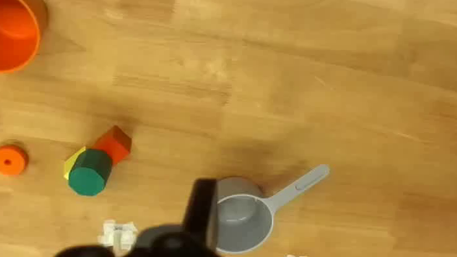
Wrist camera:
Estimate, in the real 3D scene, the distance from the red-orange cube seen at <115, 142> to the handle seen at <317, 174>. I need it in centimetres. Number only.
23.7
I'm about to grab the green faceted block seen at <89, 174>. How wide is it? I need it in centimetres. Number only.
3.7
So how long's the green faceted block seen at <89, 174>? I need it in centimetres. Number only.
5.2
